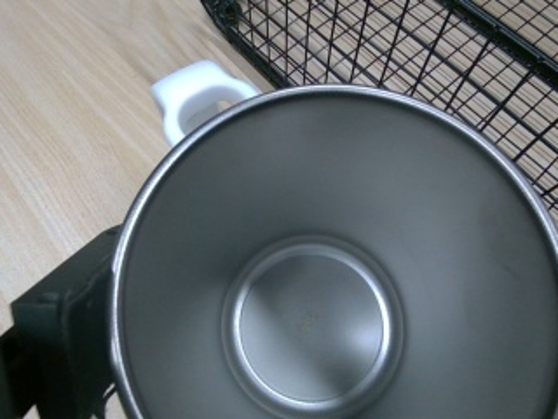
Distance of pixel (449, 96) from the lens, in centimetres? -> About 21 centimetres
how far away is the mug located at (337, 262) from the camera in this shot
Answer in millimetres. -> About 100 millimetres
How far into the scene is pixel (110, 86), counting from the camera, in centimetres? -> About 21 centimetres
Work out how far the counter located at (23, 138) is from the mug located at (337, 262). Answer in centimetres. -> About 19 centimetres
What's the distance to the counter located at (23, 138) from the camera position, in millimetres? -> About 201 millimetres
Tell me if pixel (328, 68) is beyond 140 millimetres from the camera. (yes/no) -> Yes
